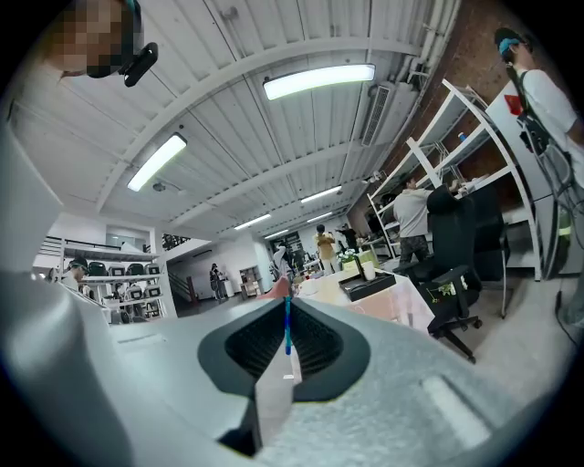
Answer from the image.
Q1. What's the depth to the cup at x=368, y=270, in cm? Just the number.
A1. 68.7

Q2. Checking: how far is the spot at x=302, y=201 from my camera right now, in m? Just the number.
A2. 3.732

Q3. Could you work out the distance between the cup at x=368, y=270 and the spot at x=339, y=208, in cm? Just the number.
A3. 479.6

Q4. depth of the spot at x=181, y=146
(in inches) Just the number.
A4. 45.2

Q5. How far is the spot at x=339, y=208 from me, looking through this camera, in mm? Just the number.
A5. 5120

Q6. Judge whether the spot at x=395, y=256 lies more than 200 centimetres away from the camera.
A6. Yes

